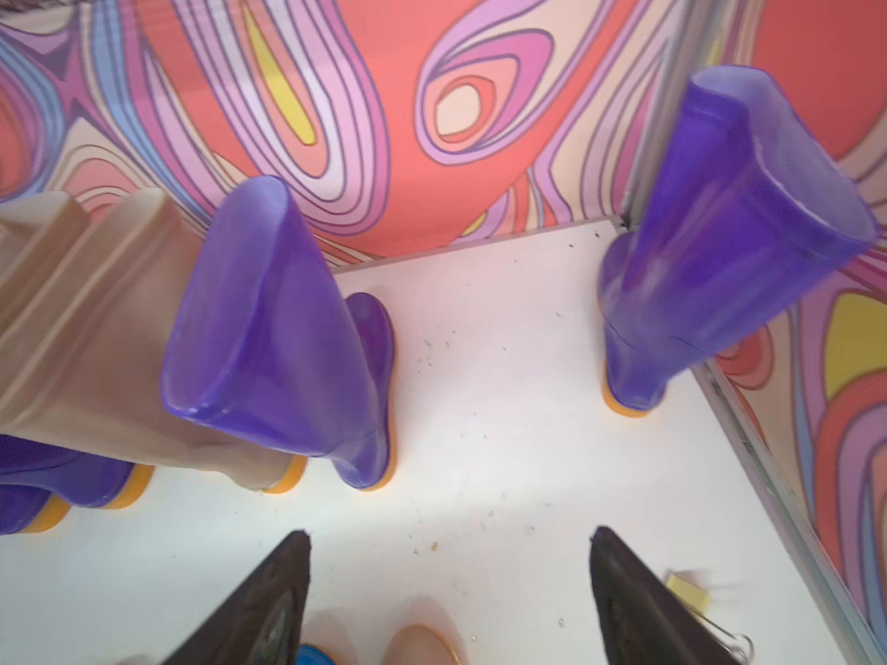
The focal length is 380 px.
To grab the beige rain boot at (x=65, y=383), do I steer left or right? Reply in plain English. To bring the tool in line with the beige rain boot at (x=65, y=383), nudge it left.
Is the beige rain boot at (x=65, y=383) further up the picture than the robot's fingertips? Yes.
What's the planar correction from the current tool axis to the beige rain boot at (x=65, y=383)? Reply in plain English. The sideways and vertical offset from the gripper's axis to the beige rain boot at (x=65, y=383) is 225 mm to the left and 32 mm down.
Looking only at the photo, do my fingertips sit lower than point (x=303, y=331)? Yes.
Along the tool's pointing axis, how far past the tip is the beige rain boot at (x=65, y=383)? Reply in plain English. The remaining forward travel before the fingers are even with the beige rain boot at (x=65, y=383) is 118 mm.
